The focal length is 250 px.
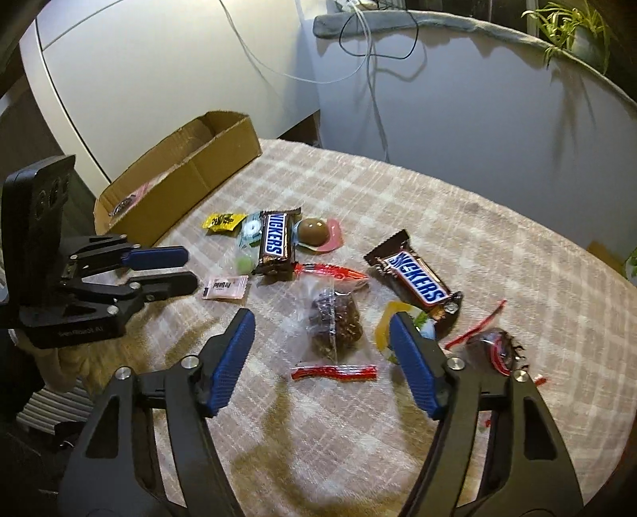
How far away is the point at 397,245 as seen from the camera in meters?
0.189

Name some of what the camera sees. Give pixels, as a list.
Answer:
- yellow wrapper (384, 324)

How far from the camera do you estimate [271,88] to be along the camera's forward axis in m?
0.532

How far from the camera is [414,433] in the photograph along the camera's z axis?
11.6 cm

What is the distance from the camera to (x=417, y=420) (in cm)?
12.1

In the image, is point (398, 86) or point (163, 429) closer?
point (163, 429)

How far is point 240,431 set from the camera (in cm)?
13.1

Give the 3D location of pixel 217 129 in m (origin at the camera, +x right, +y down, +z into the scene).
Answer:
(-0.188, -0.224, 0.385)

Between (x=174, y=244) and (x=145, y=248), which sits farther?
(x=174, y=244)

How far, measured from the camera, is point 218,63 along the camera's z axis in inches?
15.13

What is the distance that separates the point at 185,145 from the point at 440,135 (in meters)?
0.598

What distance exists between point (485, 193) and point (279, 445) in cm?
72.2

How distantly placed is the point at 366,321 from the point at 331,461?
10.4cm

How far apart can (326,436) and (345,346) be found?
6.6cm

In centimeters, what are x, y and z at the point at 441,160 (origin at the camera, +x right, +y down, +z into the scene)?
(33.9, -25.2, 59.2)

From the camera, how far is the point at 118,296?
0.372 feet

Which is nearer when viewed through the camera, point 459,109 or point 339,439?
point 339,439

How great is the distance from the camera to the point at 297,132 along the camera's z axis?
0.761 m
